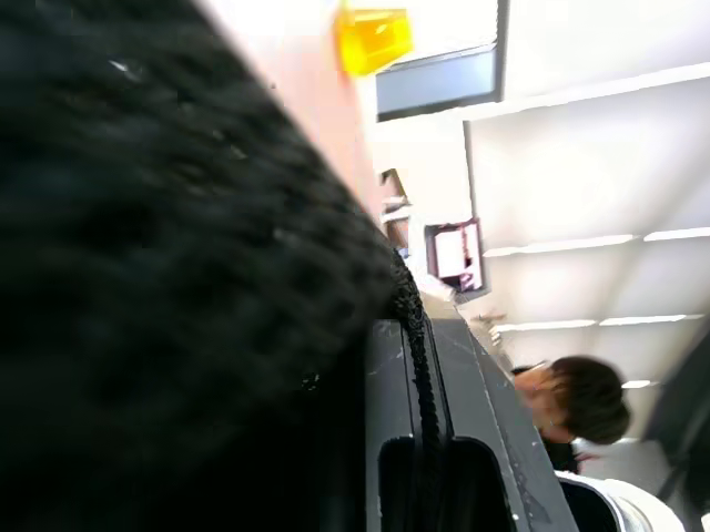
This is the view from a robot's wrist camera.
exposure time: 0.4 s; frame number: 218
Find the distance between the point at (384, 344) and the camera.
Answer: About 71 mm.
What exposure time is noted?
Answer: 0.4 s
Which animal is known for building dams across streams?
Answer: The beaver
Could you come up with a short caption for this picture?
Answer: Sideways view of a bright room past dark mesh
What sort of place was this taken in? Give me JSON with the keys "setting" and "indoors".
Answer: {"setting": "brightly lit room, like an office or lab", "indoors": true}
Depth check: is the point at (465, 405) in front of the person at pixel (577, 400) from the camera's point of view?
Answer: Yes.
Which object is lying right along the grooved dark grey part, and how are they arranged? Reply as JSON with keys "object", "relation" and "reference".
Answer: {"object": "black braided cord or edging", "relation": "on", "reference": "dark grey part"}
